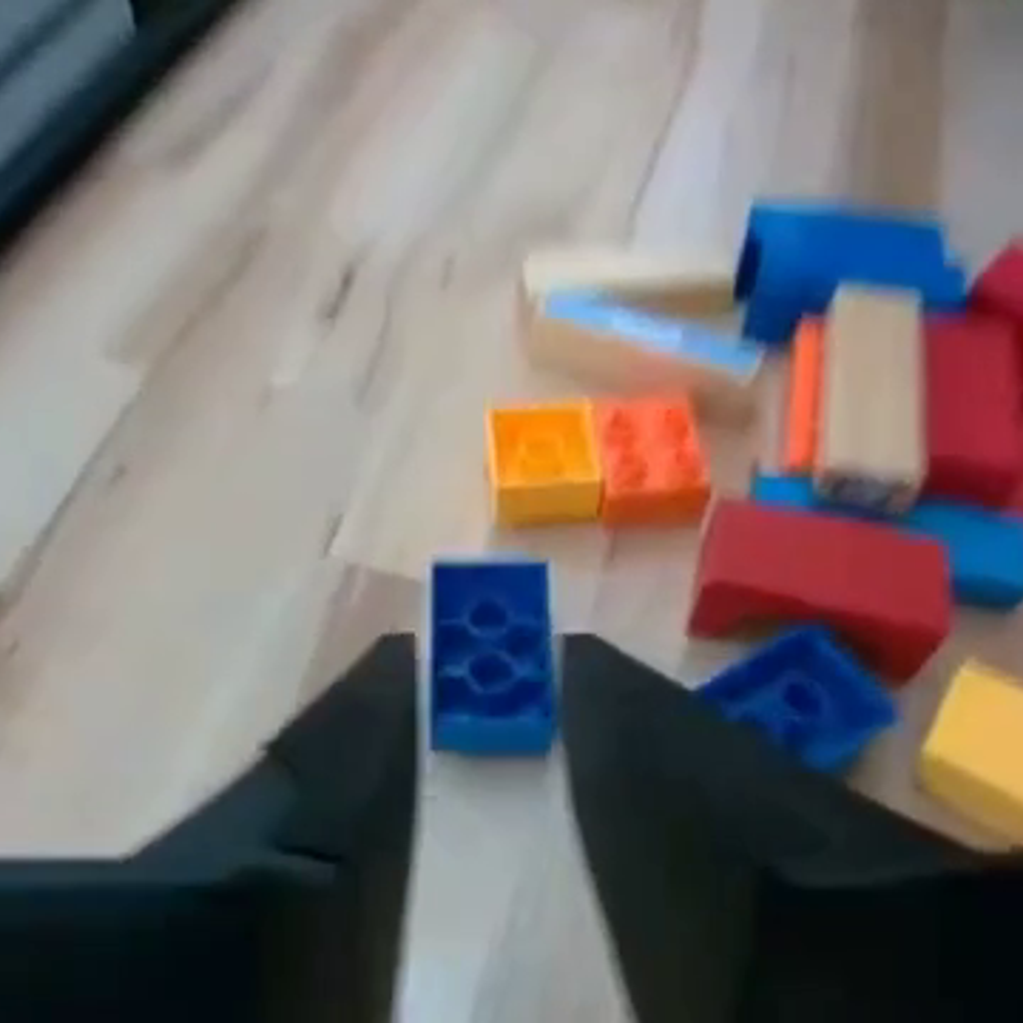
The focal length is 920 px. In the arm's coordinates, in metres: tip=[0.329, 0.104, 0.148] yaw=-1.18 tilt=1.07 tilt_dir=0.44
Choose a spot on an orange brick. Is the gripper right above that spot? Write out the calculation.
Orange brick: pixel (655, 464)
Spot straight below the gripper: (500, 990)
Error right in the picture ≈ 0.056 m
Error up in the picture ≈ 0.137 m
Picture right, in the arm's axes = (cos(yaw), sin(yaw)) = (cos(-1.18), sin(-1.18)) = (0.381, -0.925)
Picture up, in the arm's axes = (-sin(yaw), cos(yaw)) = (0.925, 0.381)
Move = error right · picture right + error up · picture up = 0.056 · (0.381, -0.925) + 0.137 · (0.925, 0.381) = (0.148, 0.000) m
Goal = tip + move = (0.329, 0.104) + (0.148, 0.000) = (0.477, 0.104) m
Length of the move = √(0.148² + 0.000²) = 0.148 m
Lined up (within 0.02 m)? 0.148 ≥ 0.02, so no
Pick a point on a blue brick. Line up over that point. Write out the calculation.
Blue brick: pixel (981, 535)
Spot straight below the gripper: (500, 990)
Error right in the picture ≈ 0.144 m
Error up in the picture ≈ 0.110 m
Picture right, in the arm's axes = (cos(yaw), sin(yaw)) = (cos(-1.18), sin(-1.18)) = (0.381, -0.925)
Picture up, in the arm's axes = (-sin(yaw), cos(yaw)) = (0.925, 0.381)
Move = error right · picture right + error up · picture up = 0.144 · (0.381, -0.925) + 0.110 · (0.925, 0.381) = (0.157, -0.091) m
Goal = tip + move = (0.329, 0.104) + (0.157, -0.091) = (0.486, 0.013) m
Length of the move = √(0.157² + (-0.091)²) = 0.181 m
Lined up already (within 0.02 m)? 0.181 ≥ 0.02, so no
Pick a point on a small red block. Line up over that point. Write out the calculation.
Small red block: pixel (799, 566)
Spot straight below the gripper: (500, 990)
Error right in the picture ≈ 0.085 m
Error up in the picture ≈ 0.091 m
Picture right, in the arm's axes = (cos(yaw), sin(yaw)) = (cos(-1.18), sin(-1.18)) = (0.381, -0.925)
Picture up, in the arm's axes = (-sin(yaw), cos(yaw)) = (0.925, 0.381)
Move = error right · picture right + error up · picture up = 0.085 · (0.381, -0.925) + 0.091 · (0.925, 0.381) = (0.117, -0.044) m
Goal = tip + move = (0.329, 0.104) + (0.117, -0.044) = (0.446, 0.060) m
Length of the move = √(0.117² + (-0.044)²) = 0.125 m
Lined up already (within 0.02 m)? 0.125 ≥ 0.02, so no
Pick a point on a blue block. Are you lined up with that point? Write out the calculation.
Blue block: pixel (490, 595)
Spot straight below the gripper: (500, 990)
Error right in the picture ≈ 0.004 m
Error up in the picture ≈ 0.094 m
Picture right, in the arm's axes = (cos(yaw), sin(yaw)) = (cos(-1.18), sin(-1.18)) = (0.381, -0.925)
Picture up, in the arm's axes = (-sin(yaw), cos(yaw)) = (0.925, 0.381)
Move = error right · picture right + error up · picture up = 0.004 · (0.381, -0.925) + 0.094 · (0.925, 0.381) = (0.088, 0.032) m
Goal = tip + move = (0.329, 0.104) + (0.088, 0.032) = (0.417, 0.136) m
Length of the move = √(0.088² + 0.032²) = 0.094 m
Lined up (within 0.02 m)? 0.094 ≥ 0.02, so no
